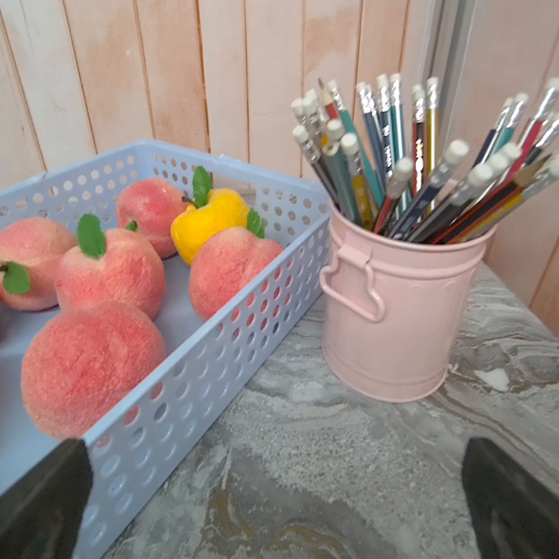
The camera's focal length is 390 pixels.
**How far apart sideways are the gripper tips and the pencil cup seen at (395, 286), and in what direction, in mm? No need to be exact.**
60 millimetres right.

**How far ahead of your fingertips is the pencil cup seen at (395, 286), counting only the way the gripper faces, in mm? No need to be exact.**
111 millimetres.

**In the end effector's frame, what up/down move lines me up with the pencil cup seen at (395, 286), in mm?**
24 millimetres down.

